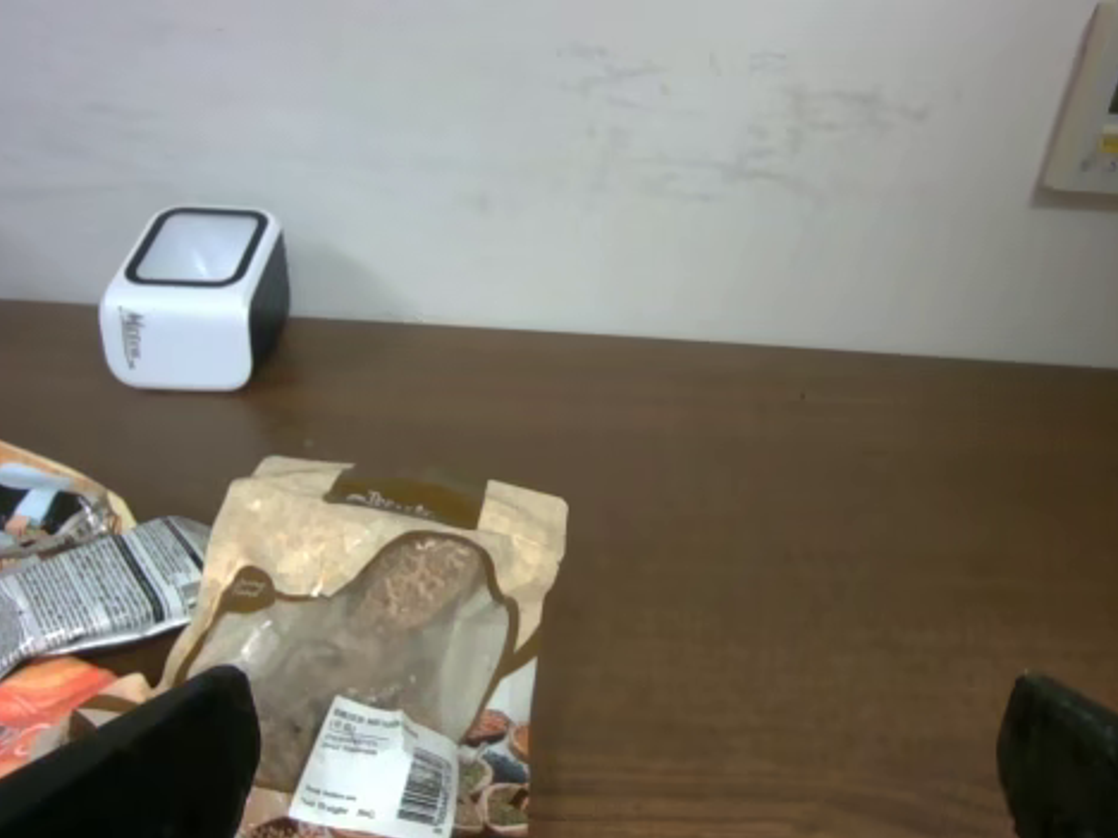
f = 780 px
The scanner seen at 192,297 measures 11.8 cm across.
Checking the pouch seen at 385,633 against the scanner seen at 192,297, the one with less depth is the pouch.
